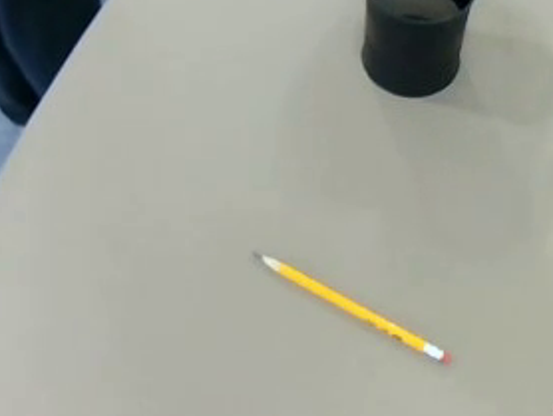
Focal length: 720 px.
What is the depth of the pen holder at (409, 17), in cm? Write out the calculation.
Real span ≈ 7.2 cm
Endpoints: (367, 16), (467, 19)
Span in pixels = √((467 - 367)² + (19 - 16)²) = 100 px
Distance = focal length × real span / span in pixels = 720 × 7.2 / 100 = 51.8 cm
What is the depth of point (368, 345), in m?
0.51
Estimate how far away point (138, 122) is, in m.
0.57
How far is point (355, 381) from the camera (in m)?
0.50
